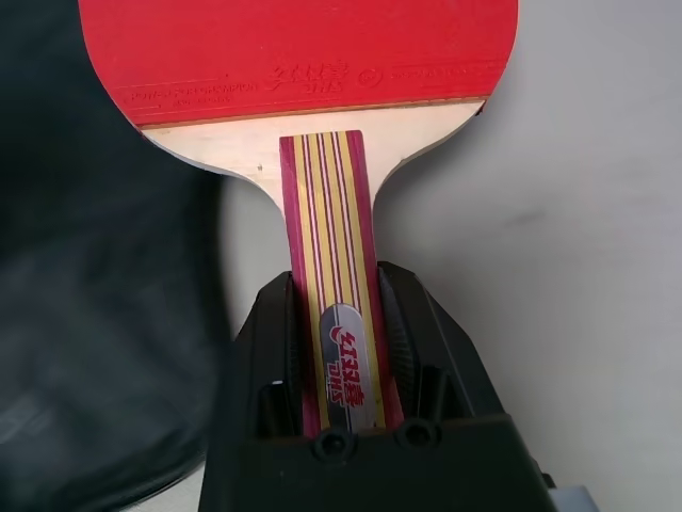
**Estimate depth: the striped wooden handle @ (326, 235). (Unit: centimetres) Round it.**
about 13 centimetres

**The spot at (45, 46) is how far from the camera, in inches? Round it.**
about 8 inches

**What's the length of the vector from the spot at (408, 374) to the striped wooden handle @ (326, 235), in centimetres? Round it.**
about 5 centimetres

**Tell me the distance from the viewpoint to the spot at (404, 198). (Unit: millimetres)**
about 186 millimetres

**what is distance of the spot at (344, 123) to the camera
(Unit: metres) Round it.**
about 0.13 metres

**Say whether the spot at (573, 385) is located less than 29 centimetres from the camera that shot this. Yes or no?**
yes

